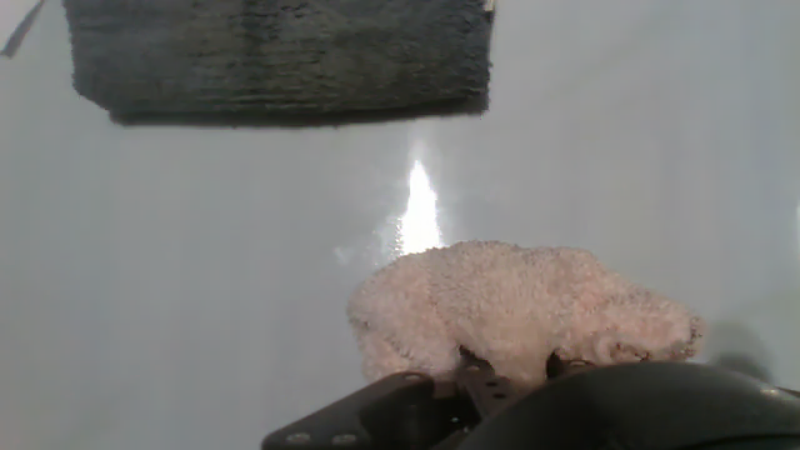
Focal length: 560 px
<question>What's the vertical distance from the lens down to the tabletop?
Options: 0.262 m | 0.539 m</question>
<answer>0.262 m</answer>
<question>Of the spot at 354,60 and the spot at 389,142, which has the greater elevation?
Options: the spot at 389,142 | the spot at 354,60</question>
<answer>the spot at 354,60</answer>
